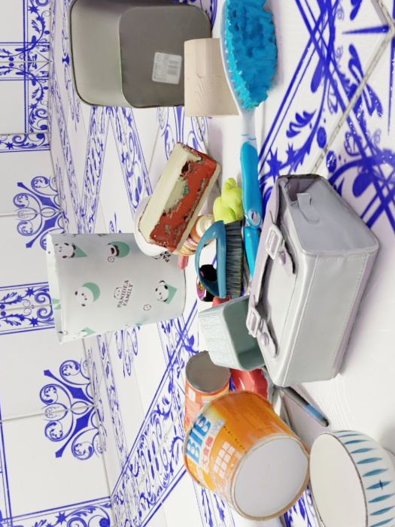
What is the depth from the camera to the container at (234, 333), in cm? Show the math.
Edges: (229, 300), (246, 371)
Actual span across the line of sight ≈ 9.8 cm
Span in pixels = sqrt((246 - 229)^2 + (371 - 300)^2) = 73 px
Focal length ≈ 690 px
Depth = focal length * actual span / span in pixels = 690 * 9.8 / 73 = 92.6 cm
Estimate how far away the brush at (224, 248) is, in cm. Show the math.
Edges: (220, 220), (220, 298)
Actual span across the line of sight ≈ 11.6 cm
Span in pixels = 298 - 220 = 78 px
Depth = focal length * actual span / span in pixels = 690 * 11.6 / 78 = 102.6 cm
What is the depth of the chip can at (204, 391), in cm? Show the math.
Edges: (189, 358), (189, 429)
Actual span across the line of sight ≈ 11.3 cm
Span in pixels = 429 - 358 = 71 px
Depth = focal length * actual span / span in pixels = 690 * 11.3 / 71 = 109.8 cm
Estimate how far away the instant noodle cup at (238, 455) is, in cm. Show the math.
Edges: (201, 409), (295, 503)
Actual span across the line of sight ≈ 17.5 cm
Span in pixels = sqrt((295 - 201)^2 + (503 - 409)^2) = 133 px
Depth = focal length * actual span / span in pixels = 690 * 17.5 / 133 = 90.8 cm
